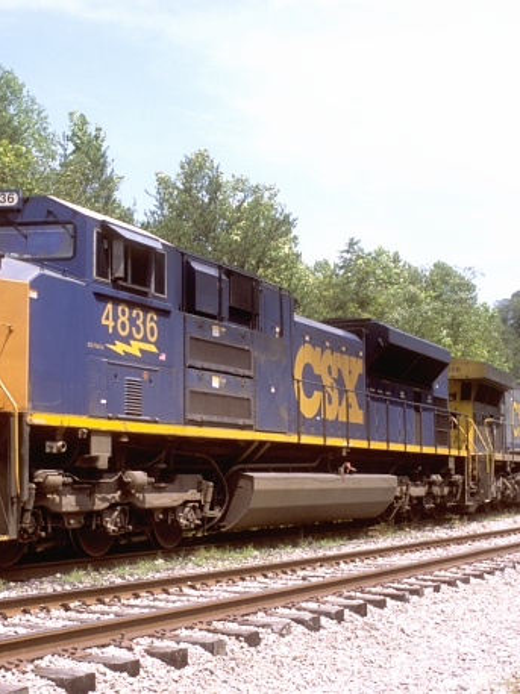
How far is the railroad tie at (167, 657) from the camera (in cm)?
532.4
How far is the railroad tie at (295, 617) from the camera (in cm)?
656.2
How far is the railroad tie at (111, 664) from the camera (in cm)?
505.1
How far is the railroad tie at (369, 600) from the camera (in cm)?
757.0
